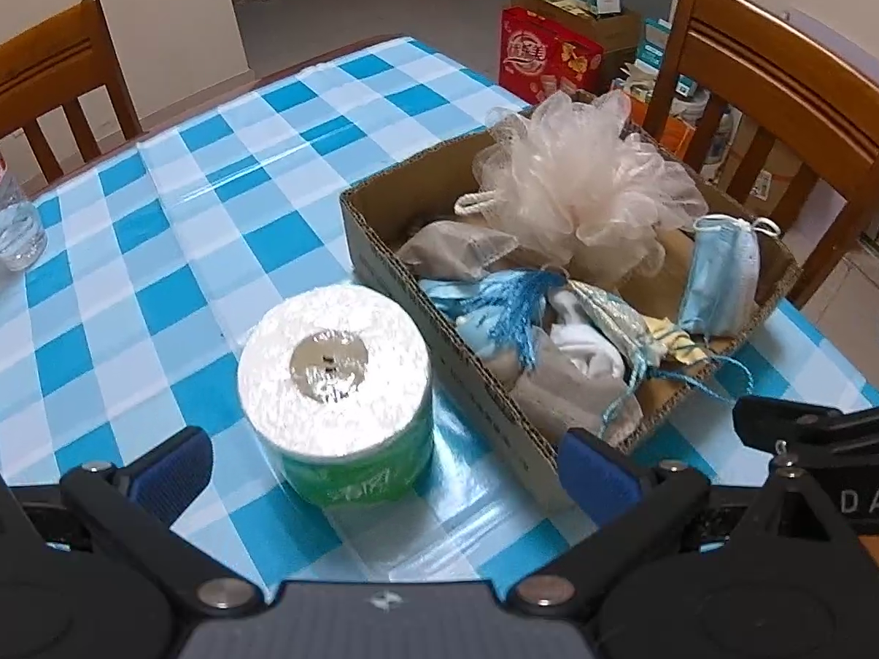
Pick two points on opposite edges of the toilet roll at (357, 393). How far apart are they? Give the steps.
Real size: about 9.4 cm
Endpoints: (240, 400), (430, 389)
Apparent size = sqrt((430 - 240)^2 + (400 - 389)^2) = 190 px
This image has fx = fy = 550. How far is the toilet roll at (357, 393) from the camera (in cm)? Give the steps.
Depth = focal length * real size / apparent size = 550 * 9.4 / 190 = 27.2 cm
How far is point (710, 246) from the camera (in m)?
0.33
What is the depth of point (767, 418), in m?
0.14
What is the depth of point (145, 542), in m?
0.07
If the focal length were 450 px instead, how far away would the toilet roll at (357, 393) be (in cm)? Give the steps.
Depth = focal length * real size / apparent size = 450 * 9.4 / 190 = 22.3 cm
